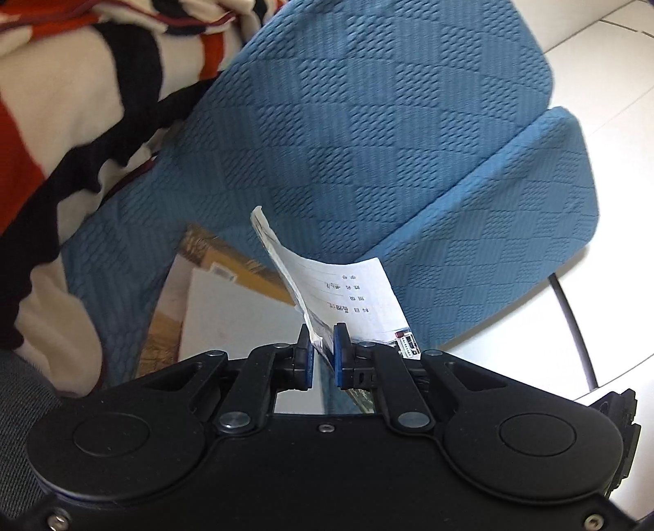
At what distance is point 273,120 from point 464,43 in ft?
0.938

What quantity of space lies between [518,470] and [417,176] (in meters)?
0.433

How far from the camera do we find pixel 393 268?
51.2 centimetres

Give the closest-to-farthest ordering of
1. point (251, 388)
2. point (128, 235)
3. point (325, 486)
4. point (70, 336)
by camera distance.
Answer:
point (325, 486) → point (251, 388) → point (70, 336) → point (128, 235)

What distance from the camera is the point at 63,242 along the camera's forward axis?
216 millimetres

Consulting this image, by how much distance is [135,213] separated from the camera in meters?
0.300

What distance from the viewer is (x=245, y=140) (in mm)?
393

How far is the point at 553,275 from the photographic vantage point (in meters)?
0.623

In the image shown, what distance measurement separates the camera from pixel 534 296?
645 mm

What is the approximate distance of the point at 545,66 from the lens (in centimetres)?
30.0

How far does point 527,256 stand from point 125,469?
653 millimetres

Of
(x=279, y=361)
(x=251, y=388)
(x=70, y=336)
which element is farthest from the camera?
(x=70, y=336)

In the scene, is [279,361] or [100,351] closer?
[279,361]

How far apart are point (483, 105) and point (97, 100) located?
45.4 centimetres

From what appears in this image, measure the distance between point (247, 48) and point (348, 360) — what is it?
380 millimetres

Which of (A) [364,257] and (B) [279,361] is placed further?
(A) [364,257]

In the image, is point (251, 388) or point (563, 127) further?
point (563, 127)

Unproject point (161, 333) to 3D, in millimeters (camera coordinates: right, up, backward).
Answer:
(-157, -73, -256)

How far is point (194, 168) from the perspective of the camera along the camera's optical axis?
39.4 cm

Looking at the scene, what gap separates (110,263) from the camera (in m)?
0.252

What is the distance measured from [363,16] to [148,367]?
0.454m

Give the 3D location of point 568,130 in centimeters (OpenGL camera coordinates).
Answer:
(38.6, 20.1, -33.7)

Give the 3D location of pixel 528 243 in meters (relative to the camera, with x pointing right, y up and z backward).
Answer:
(0.389, 0.026, -0.494)
